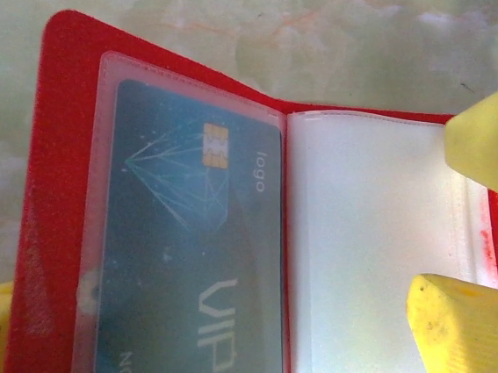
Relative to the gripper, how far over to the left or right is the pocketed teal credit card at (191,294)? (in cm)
Left 1.1 cm

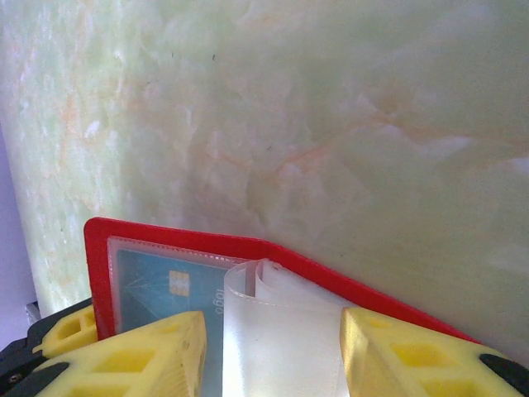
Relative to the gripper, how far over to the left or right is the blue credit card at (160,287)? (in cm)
Left 4.4 cm

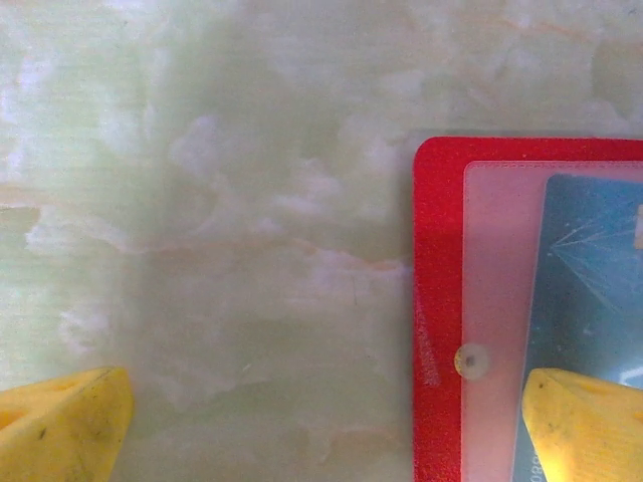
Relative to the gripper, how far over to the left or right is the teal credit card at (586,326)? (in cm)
Right 6.5 cm

